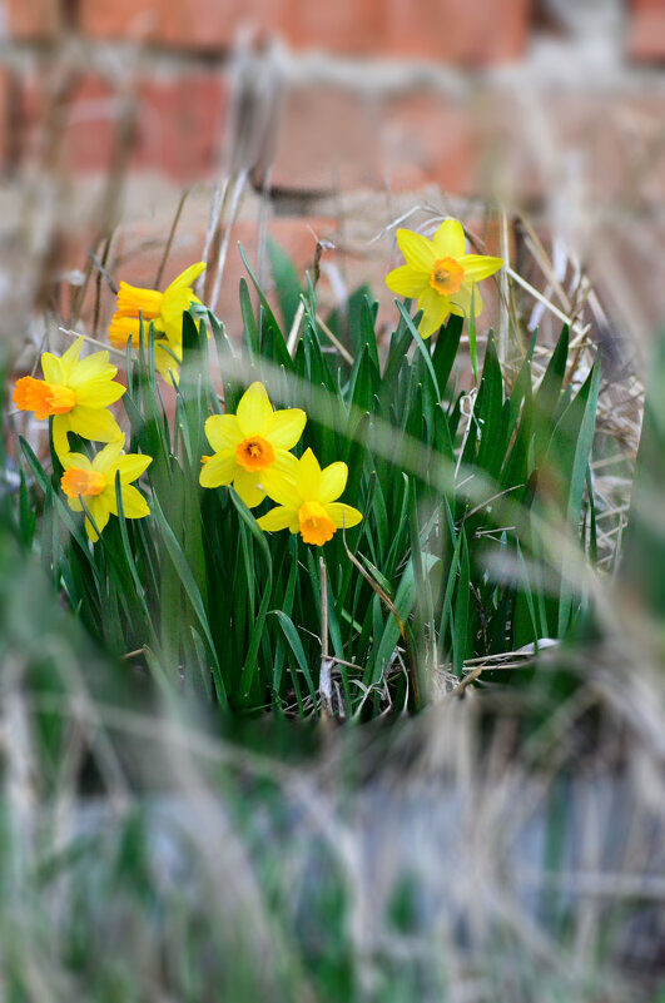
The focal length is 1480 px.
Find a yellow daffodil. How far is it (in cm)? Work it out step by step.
Position in the image: (251, 445)
Opposite edges: (219, 486), (292, 407)
Size in the image = √((292 - 219)² + (486 - 407)²) = 108 px
Actual size ≈ 6.7 cm
Distance = focal length · actual size / size in the image = 1480 · 6.7 / 108 = 91.8 cm
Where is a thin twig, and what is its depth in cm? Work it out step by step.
Position in the image: (170, 238)
Opposite edges: (155, 288), (185, 188)
Size in the image = √((185 - 155)² + (288 - 188)²) = 104 px
Actual size ≈ 8.2 cm
Distance = focal length · actual size / size in the image = 1480 · 8.2 / 104 = 116.7 cm
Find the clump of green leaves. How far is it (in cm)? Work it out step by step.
Position in the image: (375, 579)
Opposite edges: (49, 569), (585, 468)
Size in the image = √((585 - 49)² + (569 - 468)²) = 545 px
Actual size ≈ 36.1 cm
Distance = focal length · actual size / size in the image = 1480 · 36.1 / 545 = 98.0 cm
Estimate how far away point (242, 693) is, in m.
0.977
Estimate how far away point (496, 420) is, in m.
0.995
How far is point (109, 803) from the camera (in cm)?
67.4
